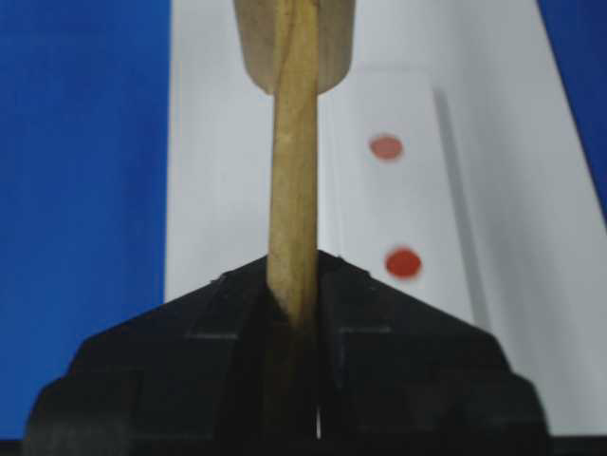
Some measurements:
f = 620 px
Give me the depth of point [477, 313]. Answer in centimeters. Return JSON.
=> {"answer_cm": 29.9}
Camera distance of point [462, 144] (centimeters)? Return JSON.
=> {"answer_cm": 33.9}
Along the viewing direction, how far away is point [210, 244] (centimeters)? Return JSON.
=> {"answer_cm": 30.9}
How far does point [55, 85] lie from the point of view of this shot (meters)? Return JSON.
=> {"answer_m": 0.349}
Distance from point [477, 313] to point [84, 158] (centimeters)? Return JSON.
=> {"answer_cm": 21.8}
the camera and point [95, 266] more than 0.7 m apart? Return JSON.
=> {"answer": false}
